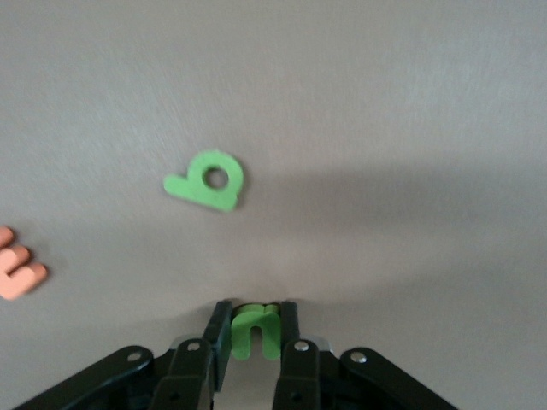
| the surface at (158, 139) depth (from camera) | 15 cm |
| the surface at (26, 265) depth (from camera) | 16 cm |
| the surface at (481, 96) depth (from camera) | 15 cm |
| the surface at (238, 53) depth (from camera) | 15 cm |
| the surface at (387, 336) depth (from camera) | 16 cm |
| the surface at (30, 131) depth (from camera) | 15 cm |
